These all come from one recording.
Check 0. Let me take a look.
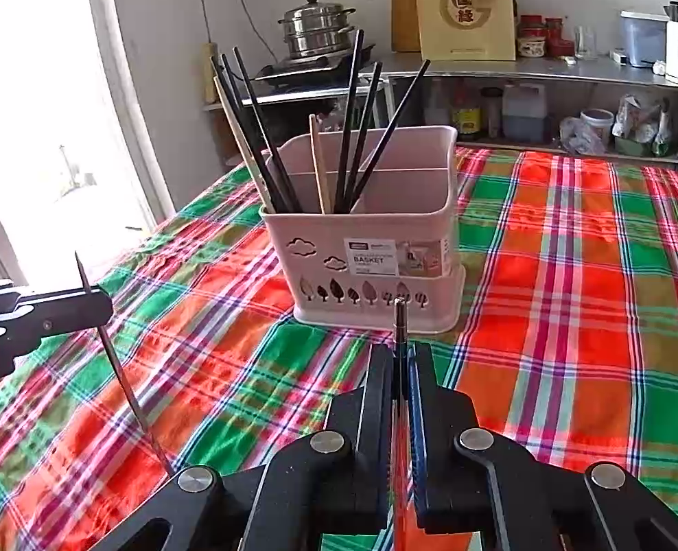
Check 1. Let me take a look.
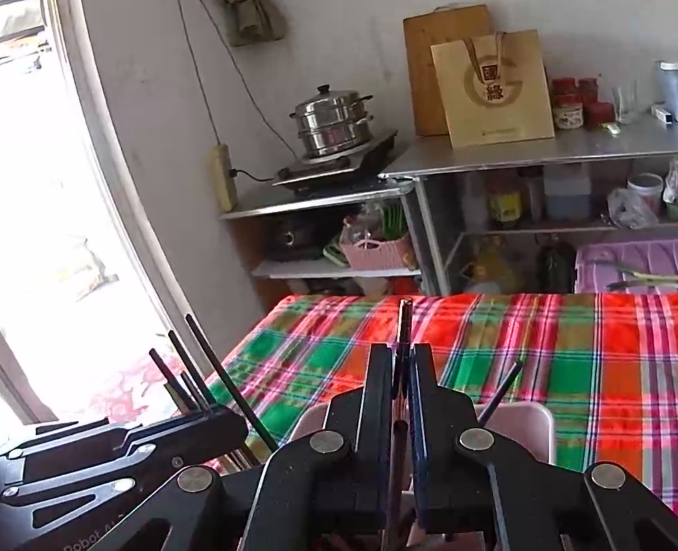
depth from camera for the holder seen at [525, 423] 8 inches
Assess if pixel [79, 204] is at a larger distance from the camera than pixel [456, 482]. Yes
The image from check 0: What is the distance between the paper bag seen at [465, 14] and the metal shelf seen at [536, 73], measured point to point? 13 inches
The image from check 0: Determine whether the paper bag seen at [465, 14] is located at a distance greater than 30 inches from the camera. Yes
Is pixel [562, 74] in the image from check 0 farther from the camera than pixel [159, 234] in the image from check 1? No
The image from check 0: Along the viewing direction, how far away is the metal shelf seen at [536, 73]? 38 inches
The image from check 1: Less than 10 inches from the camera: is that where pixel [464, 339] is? No
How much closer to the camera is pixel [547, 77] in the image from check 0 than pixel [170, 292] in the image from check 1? 19 inches
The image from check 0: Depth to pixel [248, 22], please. 61 inches
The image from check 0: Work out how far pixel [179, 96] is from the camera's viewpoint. 55 inches
